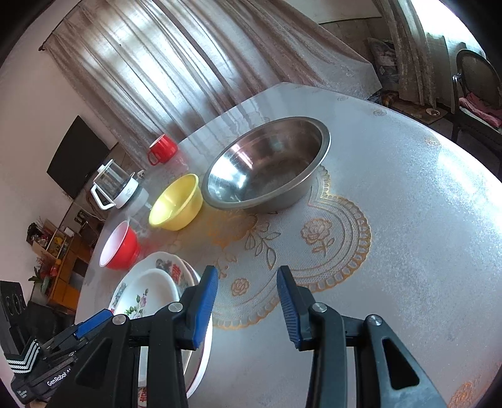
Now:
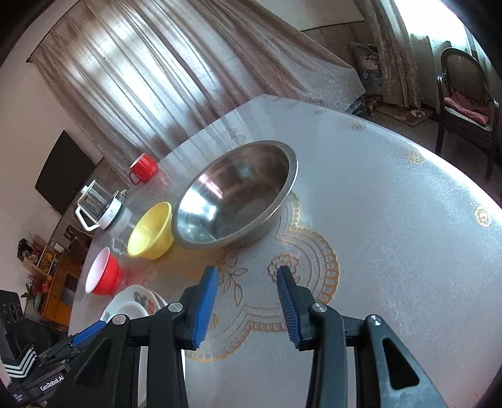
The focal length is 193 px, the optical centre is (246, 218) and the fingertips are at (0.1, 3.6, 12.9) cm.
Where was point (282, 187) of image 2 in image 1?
[314, 158]
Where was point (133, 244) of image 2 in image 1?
[155, 214]
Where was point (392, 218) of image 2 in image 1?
[415, 191]
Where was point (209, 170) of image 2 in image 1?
[241, 141]
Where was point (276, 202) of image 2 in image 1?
[308, 169]
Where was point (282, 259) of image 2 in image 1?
[315, 223]
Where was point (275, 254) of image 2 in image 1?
[308, 218]
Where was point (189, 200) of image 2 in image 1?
[219, 167]
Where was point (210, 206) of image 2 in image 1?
[240, 175]
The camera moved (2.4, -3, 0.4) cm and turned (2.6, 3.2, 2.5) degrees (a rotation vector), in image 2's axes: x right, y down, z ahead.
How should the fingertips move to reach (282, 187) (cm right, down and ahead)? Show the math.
Same point in image 1: (314, 158)
Lens distortion: too large to triangulate
Depth by eye ≈ 22.3 cm
Right of the camera = (x - centre x) * depth / focal length = (282 - 246) * 22.3 / 193 = 4.2 cm
Down from the camera = (y - centre y) * depth / focal length = (187 - 218) * 22.3 / 193 = -3.6 cm
Offset = (right, down, depth) - fingertips = (4.2, -3.6, 22.3) - (0.1, 3.6, 12.9) = (4.1, -7.2, 9.4) cm
Would closing now pinch that exact spot? no
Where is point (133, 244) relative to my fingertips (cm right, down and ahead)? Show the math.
Same point in image 1: (155, 214)
Lens distortion: too large to triangulate
Depth by eye ≈ 29.7 cm
Right of the camera ≈ -20.1 cm
Down from the camera ≈ 4.5 cm
Offset = (right, down, depth) - fingertips = (-20.1, 4.5, 29.7) - (0.1, 3.6, 12.9) = (-20.2, 0.9, 16.8) cm
Would closing now pinch that exact spot? no
